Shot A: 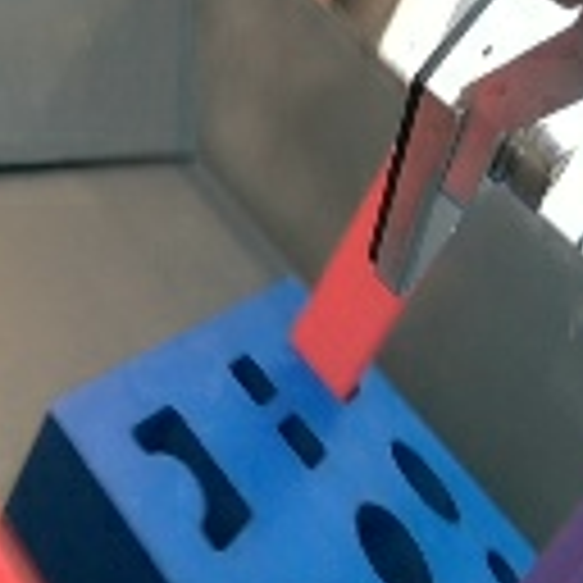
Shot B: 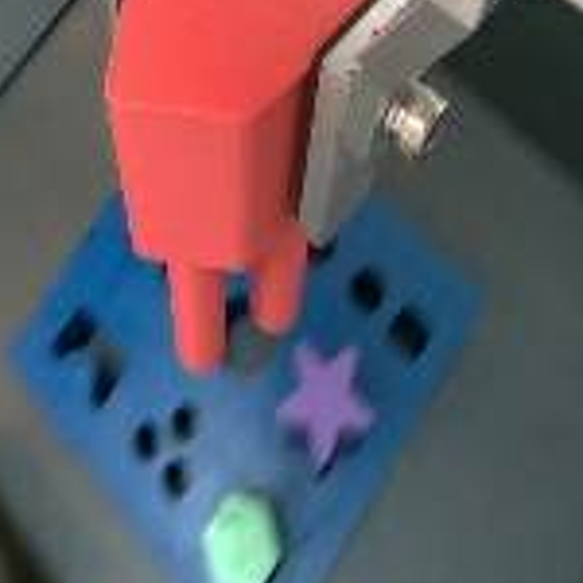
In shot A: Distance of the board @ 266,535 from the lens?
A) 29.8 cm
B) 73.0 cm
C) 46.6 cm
A
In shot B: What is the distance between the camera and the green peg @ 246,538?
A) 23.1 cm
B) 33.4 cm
B
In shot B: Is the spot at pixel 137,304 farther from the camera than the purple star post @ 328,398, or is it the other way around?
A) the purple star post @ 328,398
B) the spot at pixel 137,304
B
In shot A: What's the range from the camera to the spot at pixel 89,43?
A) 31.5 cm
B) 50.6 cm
B
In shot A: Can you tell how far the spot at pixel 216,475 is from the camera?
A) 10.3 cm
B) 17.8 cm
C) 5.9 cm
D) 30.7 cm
D
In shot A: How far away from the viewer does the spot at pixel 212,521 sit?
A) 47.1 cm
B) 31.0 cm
B
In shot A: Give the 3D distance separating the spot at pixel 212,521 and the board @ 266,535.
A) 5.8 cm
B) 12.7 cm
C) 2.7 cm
C
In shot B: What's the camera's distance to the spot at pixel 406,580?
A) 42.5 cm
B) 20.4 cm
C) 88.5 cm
A
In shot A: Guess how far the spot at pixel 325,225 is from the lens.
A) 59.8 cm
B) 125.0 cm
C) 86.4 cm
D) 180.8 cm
A
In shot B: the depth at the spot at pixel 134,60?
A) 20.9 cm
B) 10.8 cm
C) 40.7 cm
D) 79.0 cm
B
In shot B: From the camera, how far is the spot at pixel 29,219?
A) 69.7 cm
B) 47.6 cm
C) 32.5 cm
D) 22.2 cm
B
